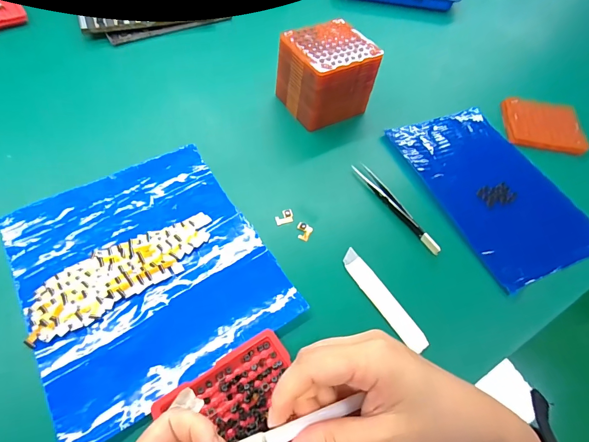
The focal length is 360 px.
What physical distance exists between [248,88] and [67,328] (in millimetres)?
351

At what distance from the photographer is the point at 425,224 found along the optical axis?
0.359 metres

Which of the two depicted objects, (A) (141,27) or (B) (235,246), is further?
(A) (141,27)

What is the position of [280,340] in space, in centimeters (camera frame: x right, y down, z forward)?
(-1.1, 9.5, 28.8)

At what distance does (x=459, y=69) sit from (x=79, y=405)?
23.86 inches

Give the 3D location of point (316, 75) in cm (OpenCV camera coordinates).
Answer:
(2.3, -15.3, 38.2)

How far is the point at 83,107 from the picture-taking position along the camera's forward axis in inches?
17.98

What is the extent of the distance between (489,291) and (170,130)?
0.374 metres

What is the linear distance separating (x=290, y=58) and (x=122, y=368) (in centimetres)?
34.5

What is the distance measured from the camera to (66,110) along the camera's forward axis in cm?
44.8

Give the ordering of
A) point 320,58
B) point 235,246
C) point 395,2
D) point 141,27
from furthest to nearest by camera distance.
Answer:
point 395,2 → point 141,27 → point 320,58 → point 235,246

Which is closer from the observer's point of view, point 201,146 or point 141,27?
point 201,146

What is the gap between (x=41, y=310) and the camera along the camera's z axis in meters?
0.289

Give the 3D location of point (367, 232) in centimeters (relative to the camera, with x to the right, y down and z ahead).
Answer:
(7.1, 1.1, 35.5)

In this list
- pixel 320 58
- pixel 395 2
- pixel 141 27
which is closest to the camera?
pixel 320 58

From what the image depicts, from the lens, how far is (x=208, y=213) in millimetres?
354

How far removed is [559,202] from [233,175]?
0.353m

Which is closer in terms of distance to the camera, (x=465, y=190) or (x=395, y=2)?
(x=465, y=190)

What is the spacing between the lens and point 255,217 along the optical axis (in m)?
0.357

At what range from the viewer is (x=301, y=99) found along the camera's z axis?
0.418 m

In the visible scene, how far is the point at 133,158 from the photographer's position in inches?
15.38

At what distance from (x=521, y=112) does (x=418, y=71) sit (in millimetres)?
160

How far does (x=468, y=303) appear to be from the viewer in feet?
1.086
